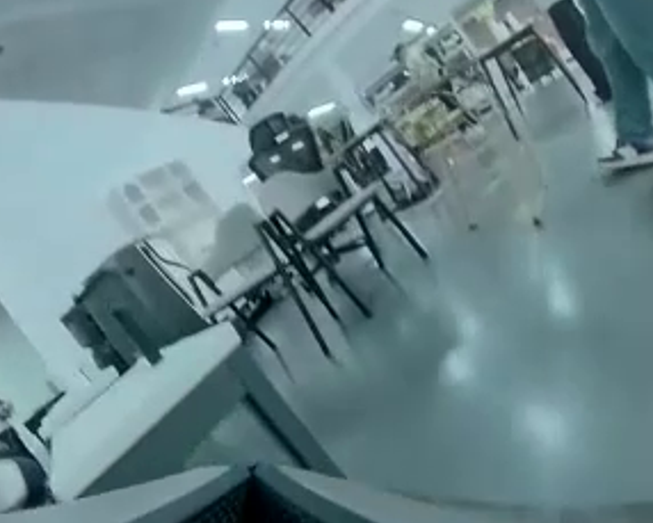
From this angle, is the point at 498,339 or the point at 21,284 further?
the point at 21,284

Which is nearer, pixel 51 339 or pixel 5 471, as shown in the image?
pixel 5 471

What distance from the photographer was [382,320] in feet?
4.841

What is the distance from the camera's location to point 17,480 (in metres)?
0.087

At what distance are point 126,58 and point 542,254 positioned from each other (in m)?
8.385

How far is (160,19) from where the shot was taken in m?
5.868

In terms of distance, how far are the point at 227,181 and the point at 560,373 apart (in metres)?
4.312

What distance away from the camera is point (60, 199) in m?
2.669

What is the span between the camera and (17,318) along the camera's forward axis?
178.2 cm

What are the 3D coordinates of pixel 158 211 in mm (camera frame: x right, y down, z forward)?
(-1791, -579, 3446)

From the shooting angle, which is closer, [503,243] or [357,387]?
[357,387]

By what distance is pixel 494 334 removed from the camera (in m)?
0.959

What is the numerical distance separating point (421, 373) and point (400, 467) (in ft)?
1.096

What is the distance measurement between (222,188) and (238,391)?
405.2cm

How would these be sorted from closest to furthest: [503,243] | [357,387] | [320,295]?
[357,387] < [503,243] < [320,295]

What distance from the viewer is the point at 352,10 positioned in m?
5.136

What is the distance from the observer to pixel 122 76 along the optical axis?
21.128 ft

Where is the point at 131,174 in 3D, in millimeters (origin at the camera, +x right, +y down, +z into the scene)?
(-2115, -1014, 3404)

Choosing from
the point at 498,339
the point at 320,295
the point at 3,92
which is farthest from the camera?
the point at 3,92

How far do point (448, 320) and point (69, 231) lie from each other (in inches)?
123.14

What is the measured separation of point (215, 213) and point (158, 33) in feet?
16.872

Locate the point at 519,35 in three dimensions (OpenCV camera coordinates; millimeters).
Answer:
(1625, -1840, 2511)

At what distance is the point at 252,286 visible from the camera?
1.428m
